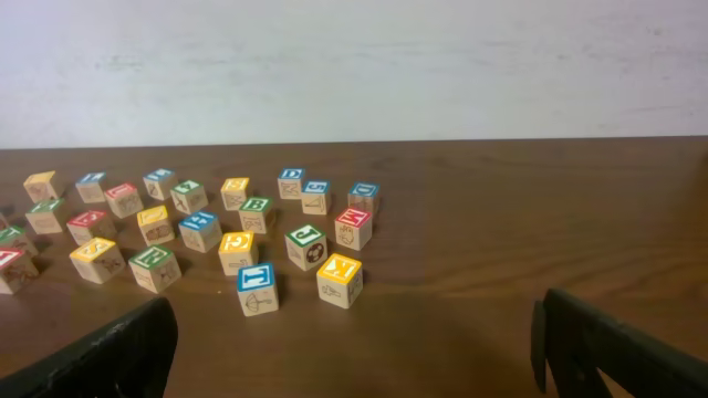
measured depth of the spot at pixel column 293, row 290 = 33.0 centimetres.
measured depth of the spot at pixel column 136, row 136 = 63.8 centimetres.
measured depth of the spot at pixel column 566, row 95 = 55.9 centimetres.
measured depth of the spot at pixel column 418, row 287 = 32.6 centimetres.
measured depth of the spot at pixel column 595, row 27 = 50.6 centimetres.
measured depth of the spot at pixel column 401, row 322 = 29.4 centimetres.
